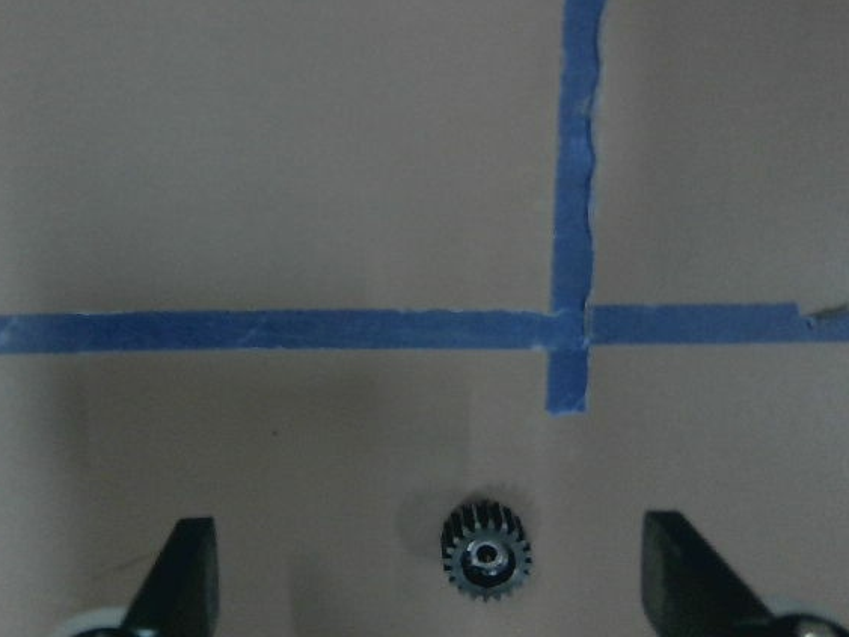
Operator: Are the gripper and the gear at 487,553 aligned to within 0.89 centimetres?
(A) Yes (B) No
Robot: (B)
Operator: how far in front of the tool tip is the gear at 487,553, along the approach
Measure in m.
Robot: 0.013 metres
